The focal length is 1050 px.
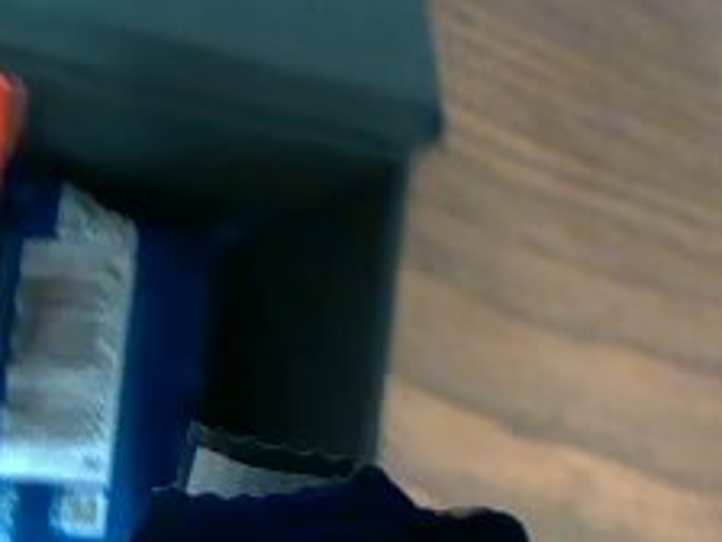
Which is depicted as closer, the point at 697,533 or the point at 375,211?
the point at 375,211

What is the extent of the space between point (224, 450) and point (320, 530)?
0.036 ft

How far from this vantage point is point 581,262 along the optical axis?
0.833 ft

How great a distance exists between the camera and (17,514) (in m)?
0.145

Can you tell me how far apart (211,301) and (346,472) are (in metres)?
0.094

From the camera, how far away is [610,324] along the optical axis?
0.841ft

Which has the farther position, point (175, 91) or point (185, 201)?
point (185, 201)

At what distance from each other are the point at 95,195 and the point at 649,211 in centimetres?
15.1

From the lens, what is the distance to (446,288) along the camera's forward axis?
0.237 m

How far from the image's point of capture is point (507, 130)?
24.7 cm

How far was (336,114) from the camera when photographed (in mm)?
139

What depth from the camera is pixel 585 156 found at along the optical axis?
0.841ft

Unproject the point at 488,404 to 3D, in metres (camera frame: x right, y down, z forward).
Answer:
(0.029, 0.031, 0.240)

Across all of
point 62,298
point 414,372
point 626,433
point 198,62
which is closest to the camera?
point 198,62

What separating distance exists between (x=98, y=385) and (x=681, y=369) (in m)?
0.164

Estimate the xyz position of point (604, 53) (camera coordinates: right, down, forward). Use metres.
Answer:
(0.059, -0.052, 0.261)

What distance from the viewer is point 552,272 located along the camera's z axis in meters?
0.250

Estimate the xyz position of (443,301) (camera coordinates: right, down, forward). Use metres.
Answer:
(0.018, 0.007, 0.236)

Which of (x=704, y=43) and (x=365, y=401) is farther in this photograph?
(x=704, y=43)

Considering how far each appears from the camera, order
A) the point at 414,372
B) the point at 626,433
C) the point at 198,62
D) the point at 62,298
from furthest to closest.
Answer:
1. the point at 626,433
2. the point at 414,372
3. the point at 62,298
4. the point at 198,62

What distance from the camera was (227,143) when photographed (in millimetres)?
145

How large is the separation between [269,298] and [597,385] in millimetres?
112

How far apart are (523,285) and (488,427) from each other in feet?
0.112
